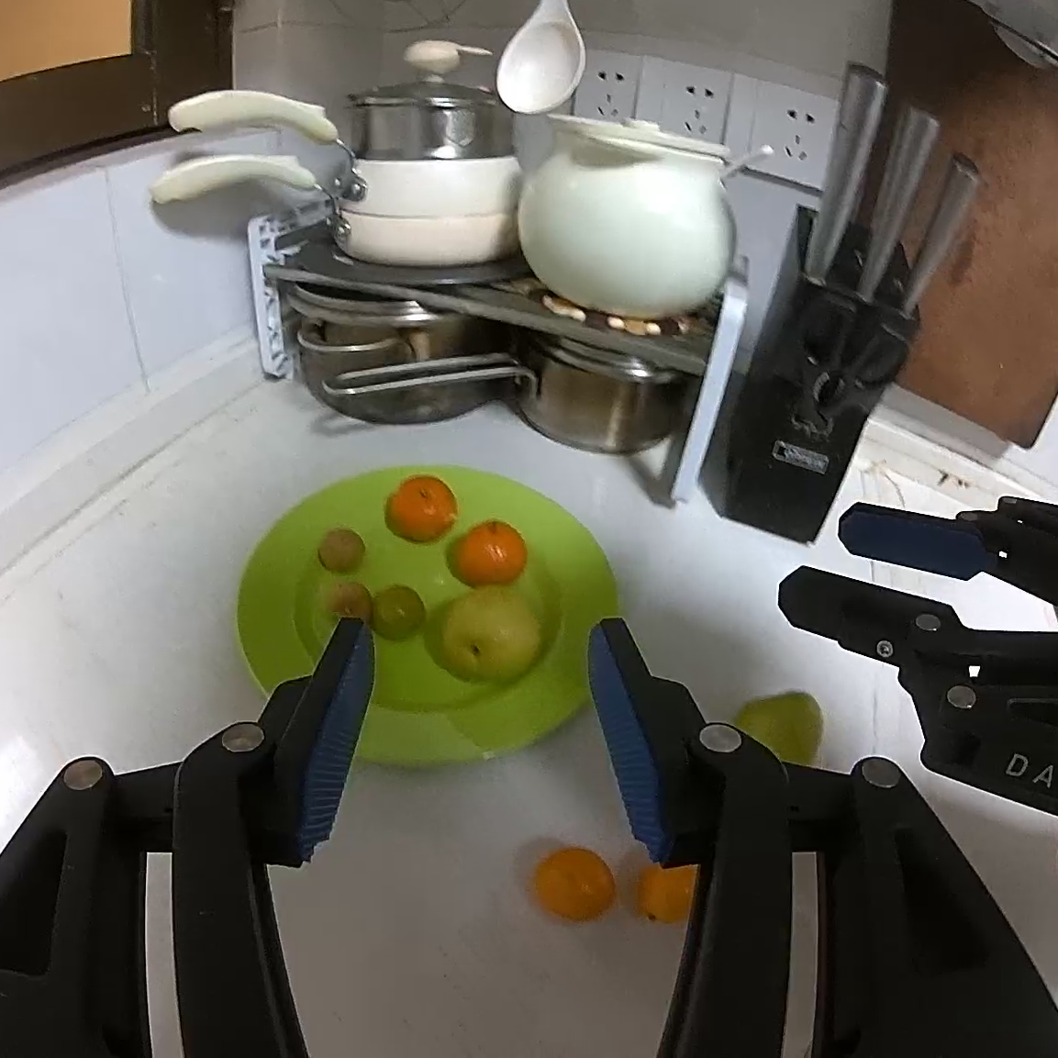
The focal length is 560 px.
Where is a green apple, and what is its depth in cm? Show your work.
Location: (489, 633)
Opposite edges: (444, 622), (540, 647)
Span in pixels = sqrt((540 - 444)**2 + (647 - 622)**2) = 99 px
True span ~ 4.9 cm
Distance from the camera = focal length * true span / span in pixels = 560 * 4.9 / 99 = 27.7 cm
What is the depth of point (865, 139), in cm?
19.5
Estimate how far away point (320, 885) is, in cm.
19.5
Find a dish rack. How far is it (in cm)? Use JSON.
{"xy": [291, 248], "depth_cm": 45.8}
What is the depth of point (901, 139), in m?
0.184
